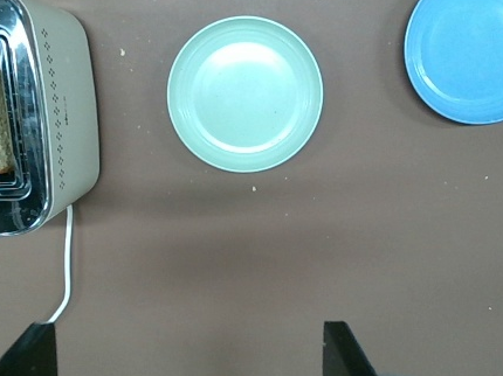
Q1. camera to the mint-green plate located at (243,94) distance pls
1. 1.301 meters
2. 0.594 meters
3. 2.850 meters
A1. 2

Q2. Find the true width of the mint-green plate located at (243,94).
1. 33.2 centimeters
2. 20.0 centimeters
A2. 2

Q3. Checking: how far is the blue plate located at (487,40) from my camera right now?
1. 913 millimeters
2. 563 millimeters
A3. 2

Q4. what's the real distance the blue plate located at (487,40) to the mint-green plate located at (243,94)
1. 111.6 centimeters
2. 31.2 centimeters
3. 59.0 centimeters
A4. 2

